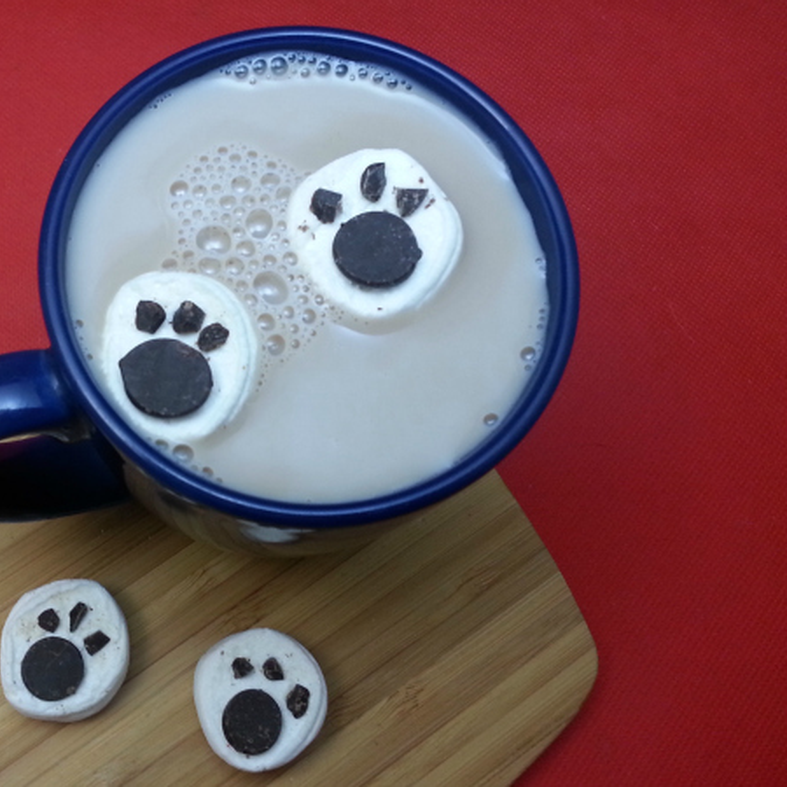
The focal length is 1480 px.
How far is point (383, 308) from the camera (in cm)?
27.0
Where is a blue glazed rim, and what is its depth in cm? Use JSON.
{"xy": [345, 49], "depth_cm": 28.0}
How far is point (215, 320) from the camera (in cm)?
26.4
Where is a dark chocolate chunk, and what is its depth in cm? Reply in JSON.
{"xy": [167, 378], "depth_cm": 25.9}
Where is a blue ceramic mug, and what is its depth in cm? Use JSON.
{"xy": [84, 438], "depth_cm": 27.5}
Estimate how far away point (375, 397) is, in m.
0.269
